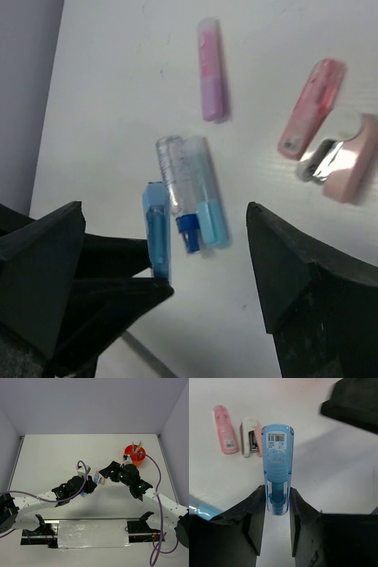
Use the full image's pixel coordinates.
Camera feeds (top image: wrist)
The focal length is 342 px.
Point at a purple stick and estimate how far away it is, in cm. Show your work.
Pixel: (211, 70)
Edge pixels: (200, 71), (223, 69)
Size in pixels = √((223 − 200)² + (71 − 69)²) = 23 px
Physical size ≈ 2.5 cm
Depth = focal length × physical size ÷ size in pixels = 342 × 2.5 ÷ 23 = 37.2 cm
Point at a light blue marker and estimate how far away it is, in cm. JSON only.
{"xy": [204, 192], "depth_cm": 34.4}
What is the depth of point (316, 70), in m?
0.274
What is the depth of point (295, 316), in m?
0.087
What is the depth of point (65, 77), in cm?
65.5
